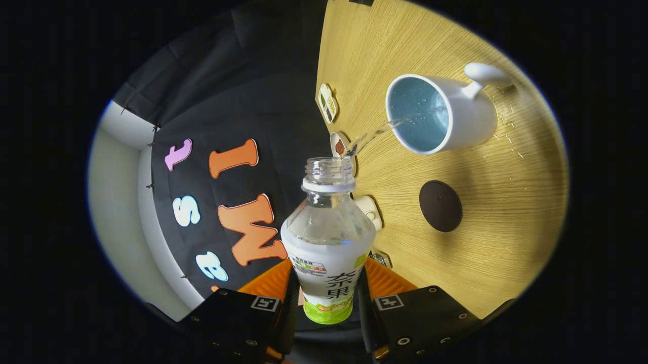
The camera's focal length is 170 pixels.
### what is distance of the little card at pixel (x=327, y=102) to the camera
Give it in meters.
0.598 m

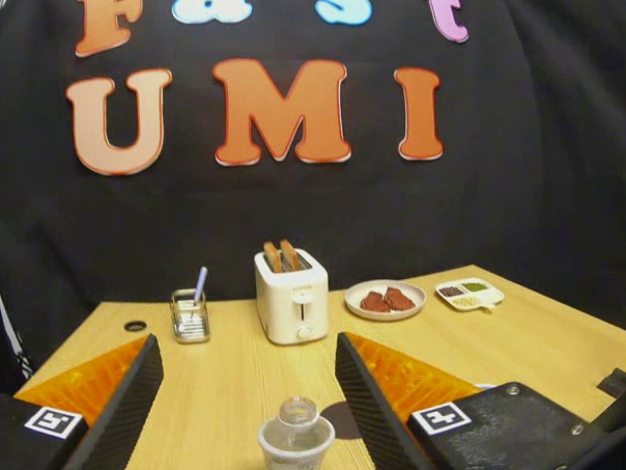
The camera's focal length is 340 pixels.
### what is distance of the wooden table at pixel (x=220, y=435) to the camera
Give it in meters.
0.390 m

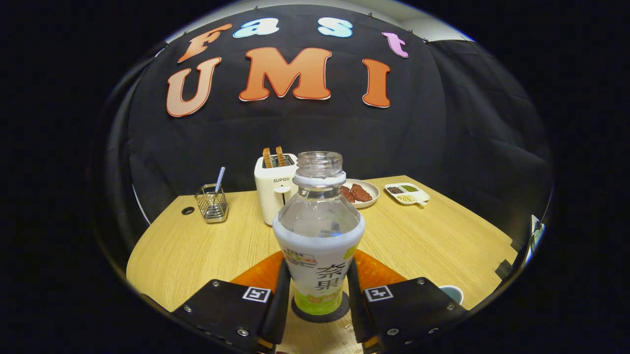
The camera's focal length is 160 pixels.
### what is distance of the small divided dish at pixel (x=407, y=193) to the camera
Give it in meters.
0.534 m

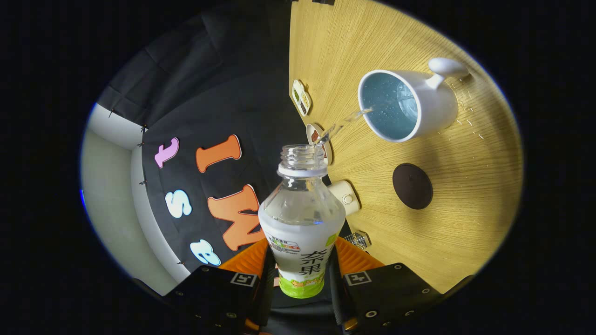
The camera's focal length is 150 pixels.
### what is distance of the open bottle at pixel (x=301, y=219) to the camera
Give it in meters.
0.087 m

